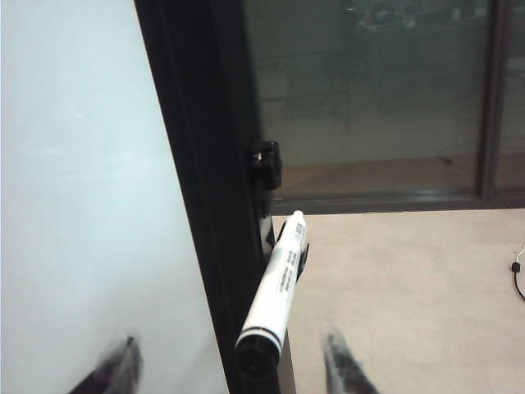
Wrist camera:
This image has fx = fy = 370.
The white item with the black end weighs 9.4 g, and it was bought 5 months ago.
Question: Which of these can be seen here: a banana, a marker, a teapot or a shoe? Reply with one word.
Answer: Marker

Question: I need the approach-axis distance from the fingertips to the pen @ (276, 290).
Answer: 0.046 metres

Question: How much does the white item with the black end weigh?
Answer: 9.4 g

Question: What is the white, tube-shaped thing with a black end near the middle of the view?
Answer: A marker pen

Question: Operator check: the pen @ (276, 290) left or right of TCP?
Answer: Right

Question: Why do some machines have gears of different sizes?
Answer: Gears of different sizes let a machine trade speed for turning force, or the other way round.

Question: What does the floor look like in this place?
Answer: Plain, pale beige

